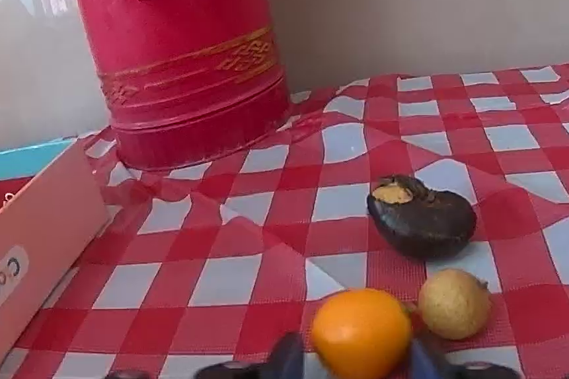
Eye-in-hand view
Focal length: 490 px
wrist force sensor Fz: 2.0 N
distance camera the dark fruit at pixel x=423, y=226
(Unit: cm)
20.1 cm
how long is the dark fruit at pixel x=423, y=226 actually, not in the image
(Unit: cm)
4.8 cm
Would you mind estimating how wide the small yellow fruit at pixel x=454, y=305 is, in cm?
2.6 cm
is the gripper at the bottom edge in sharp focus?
No, the dark gripper parts at the bottom edge look blurry.
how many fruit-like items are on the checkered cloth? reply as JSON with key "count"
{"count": 3}
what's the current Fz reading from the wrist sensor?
2.0 N
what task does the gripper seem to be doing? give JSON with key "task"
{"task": "reaching for or grasping the orange item"}
